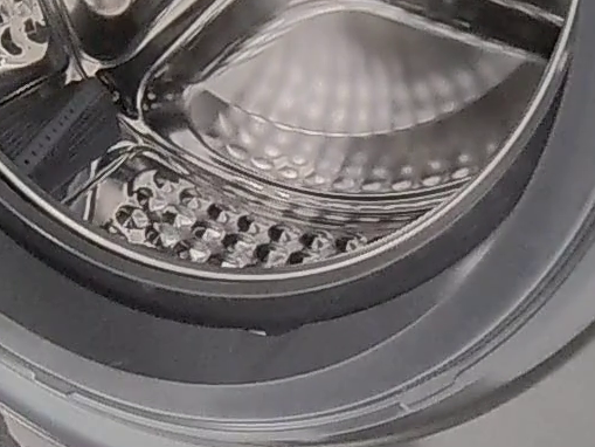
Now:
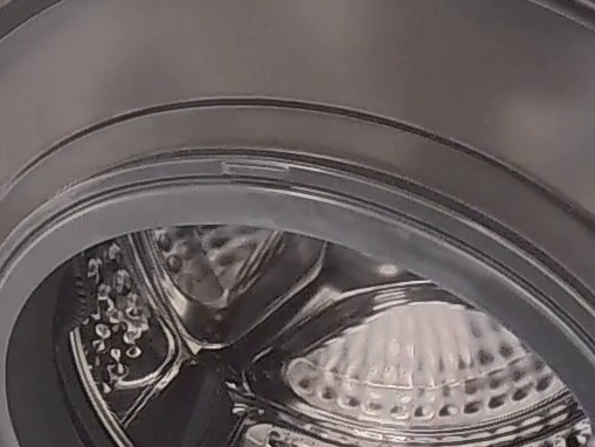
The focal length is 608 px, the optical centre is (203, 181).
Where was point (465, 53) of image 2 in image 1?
out of view
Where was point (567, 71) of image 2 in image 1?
out of view
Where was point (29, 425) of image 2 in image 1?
out of view
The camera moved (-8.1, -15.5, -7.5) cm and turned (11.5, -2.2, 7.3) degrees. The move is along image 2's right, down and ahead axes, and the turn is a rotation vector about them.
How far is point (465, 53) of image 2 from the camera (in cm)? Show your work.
Same point in image 1: out of view, so can't triangulate
Estimated depth ≈ 15.0 cm
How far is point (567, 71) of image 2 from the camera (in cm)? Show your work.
Same point in image 1: out of view, so can't triangulate
Estimated depth ≈ 14.0 cm
